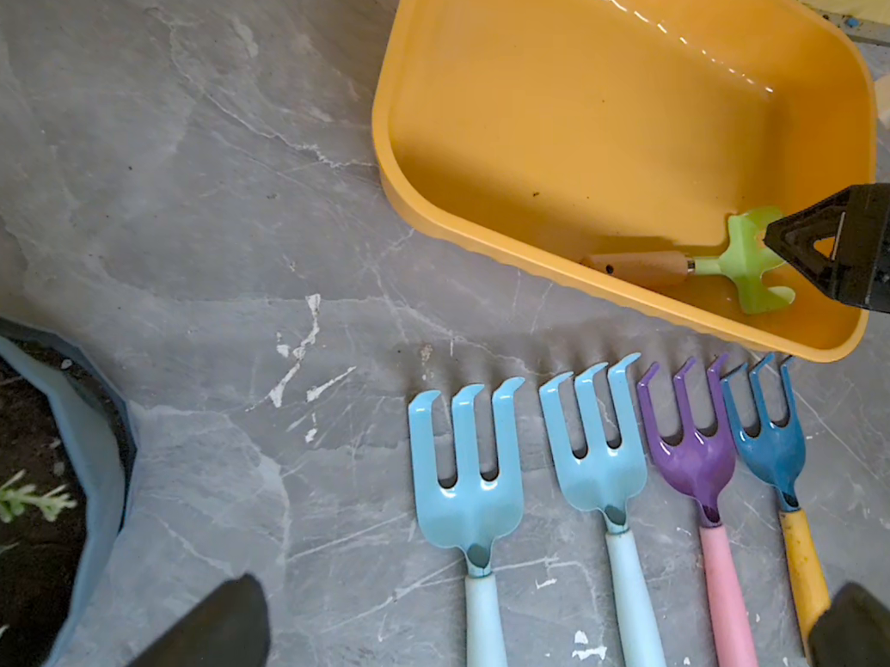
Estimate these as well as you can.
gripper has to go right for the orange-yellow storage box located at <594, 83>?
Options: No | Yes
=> Yes
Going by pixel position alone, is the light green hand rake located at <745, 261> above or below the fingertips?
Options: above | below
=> above
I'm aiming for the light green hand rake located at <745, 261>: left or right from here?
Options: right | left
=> right
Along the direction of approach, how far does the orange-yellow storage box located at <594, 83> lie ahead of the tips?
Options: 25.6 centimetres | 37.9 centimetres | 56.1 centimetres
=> 37.9 centimetres
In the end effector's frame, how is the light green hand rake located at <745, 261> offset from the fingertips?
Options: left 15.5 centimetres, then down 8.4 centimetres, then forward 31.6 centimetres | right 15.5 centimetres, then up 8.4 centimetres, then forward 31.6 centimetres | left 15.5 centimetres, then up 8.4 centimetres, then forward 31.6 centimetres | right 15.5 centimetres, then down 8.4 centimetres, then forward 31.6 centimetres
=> right 15.5 centimetres, then down 8.4 centimetres, then forward 31.6 centimetres
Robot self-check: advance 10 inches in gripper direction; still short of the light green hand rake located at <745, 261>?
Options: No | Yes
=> Yes
